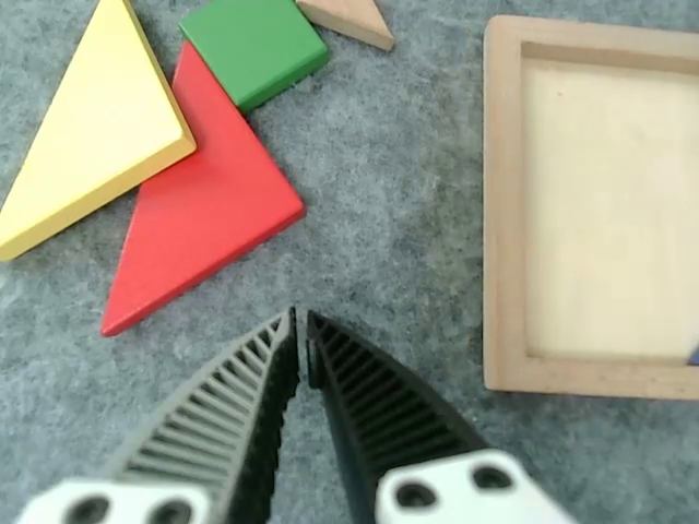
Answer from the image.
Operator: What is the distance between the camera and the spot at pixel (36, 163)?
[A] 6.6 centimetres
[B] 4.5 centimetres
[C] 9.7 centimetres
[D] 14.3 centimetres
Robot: D
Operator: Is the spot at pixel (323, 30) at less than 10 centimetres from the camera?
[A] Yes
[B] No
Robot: B
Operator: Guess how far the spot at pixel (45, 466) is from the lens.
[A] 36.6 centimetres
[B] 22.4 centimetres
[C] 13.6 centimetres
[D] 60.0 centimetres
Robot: C
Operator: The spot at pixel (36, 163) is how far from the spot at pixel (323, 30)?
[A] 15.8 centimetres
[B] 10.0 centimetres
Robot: B
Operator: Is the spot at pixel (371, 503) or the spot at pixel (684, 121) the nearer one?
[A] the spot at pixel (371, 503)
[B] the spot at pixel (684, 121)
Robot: A
